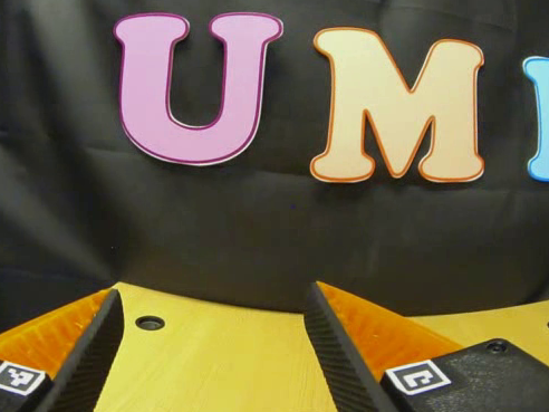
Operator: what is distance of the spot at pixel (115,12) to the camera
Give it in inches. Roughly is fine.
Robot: 20
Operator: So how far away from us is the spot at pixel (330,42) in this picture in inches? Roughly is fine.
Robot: 21
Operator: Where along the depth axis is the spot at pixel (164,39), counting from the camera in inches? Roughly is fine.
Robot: 21
